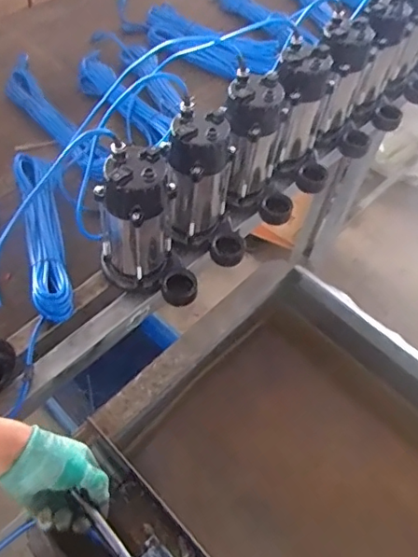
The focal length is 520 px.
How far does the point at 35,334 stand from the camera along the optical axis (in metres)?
0.779

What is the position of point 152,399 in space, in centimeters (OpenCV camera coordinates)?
(-8.3, 17.2, 76.6)

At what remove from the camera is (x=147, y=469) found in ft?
3.277

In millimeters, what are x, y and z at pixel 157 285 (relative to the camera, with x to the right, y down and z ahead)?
(-84, 11, 833)

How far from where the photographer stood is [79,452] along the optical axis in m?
0.608

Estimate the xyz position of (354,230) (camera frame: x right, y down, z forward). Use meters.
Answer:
(0.564, -0.194, 2.148)

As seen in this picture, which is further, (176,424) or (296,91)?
(176,424)

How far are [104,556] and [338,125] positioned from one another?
839 millimetres

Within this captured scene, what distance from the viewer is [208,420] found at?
1029mm

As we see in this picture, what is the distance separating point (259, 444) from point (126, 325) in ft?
1.161

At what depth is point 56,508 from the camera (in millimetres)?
588

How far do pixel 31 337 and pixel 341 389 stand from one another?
22.11 inches

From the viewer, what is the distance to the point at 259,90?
80.2 centimetres

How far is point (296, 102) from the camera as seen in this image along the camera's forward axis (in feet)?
2.911

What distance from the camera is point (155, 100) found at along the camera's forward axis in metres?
1.053

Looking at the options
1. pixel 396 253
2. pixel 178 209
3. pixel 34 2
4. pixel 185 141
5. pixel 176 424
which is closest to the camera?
pixel 185 141

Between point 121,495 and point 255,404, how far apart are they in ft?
1.296

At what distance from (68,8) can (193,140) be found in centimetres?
80.5

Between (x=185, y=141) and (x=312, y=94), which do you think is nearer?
(x=185, y=141)

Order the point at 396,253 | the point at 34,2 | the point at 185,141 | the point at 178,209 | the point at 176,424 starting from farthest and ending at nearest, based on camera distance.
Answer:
the point at 396,253, the point at 34,2, the point at 176,424, the point at 178,209, the point at 185,141

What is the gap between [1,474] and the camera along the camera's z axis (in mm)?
560

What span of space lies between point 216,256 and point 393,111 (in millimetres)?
530
